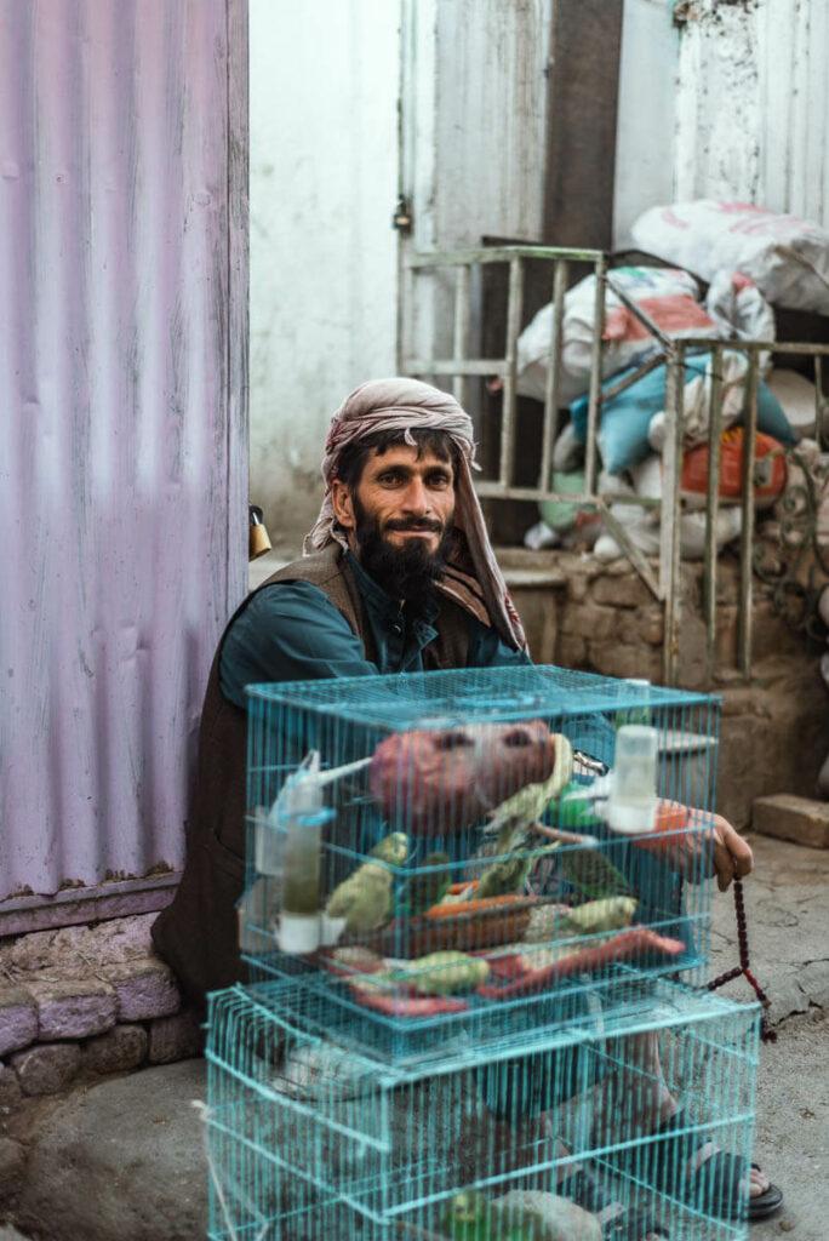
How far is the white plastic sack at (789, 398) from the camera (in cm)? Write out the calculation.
Endpoints: (775, 369), (812, 436)
Real span ≈ 36.0 cm
Apparent span = sqrt((812 - 775)^2 + (436 - 369)^2) = 77 px
Focal length ≈ 1470 px
Distance = focal length * real span / apparent span = 1470 * 36.0 / 77 = 687.3 cm
